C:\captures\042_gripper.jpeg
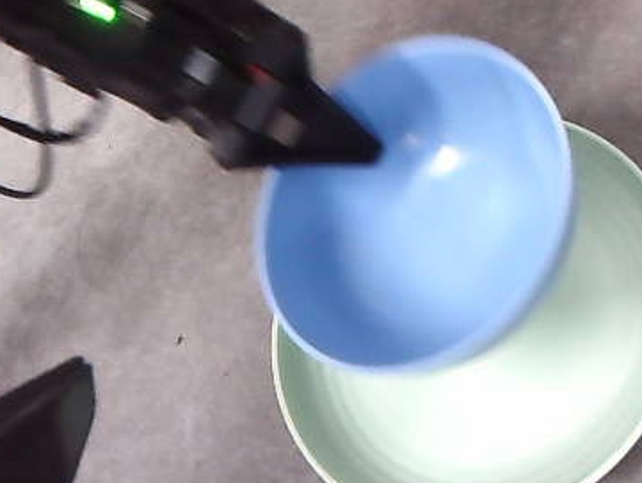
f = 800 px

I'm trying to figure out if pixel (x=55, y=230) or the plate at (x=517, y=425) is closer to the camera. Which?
The plate at (x=517, y=425)
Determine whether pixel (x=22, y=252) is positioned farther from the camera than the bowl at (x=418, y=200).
Yes
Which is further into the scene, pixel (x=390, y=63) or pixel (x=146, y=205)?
Pixel (x=146, y=205)
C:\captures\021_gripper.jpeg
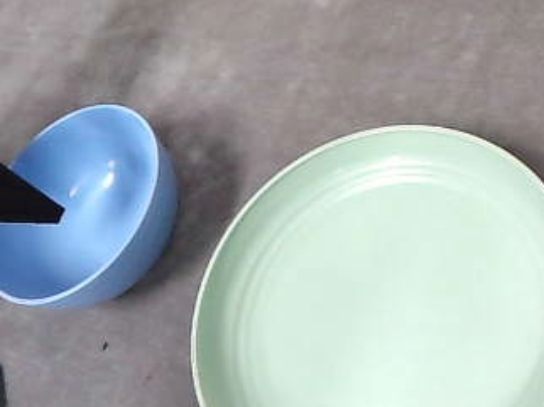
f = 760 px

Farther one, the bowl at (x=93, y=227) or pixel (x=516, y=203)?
The bowl at (x=93, y=227)
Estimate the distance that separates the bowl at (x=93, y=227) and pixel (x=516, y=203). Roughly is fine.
Approx. 28 centimetres
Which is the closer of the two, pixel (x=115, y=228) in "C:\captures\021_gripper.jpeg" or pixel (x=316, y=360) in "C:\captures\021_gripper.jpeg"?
Pixel (x=316, y=360) in "C:\captures\021_gripper.jpeg"
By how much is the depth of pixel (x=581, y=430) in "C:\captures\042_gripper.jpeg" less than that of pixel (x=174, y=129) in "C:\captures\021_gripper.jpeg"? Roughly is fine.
20 centimetres
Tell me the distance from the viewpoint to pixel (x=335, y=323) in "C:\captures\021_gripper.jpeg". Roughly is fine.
Approx. 39 centimetres
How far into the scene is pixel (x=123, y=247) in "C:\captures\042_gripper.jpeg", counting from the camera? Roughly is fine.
Approx. 53 centimetres
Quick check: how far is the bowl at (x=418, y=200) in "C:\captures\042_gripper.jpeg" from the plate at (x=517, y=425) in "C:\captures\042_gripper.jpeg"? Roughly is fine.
Approx. 11 centimetres
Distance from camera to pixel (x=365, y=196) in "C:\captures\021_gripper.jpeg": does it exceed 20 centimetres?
Yes
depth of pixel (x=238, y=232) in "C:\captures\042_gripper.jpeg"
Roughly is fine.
Approx. 49 centimetres
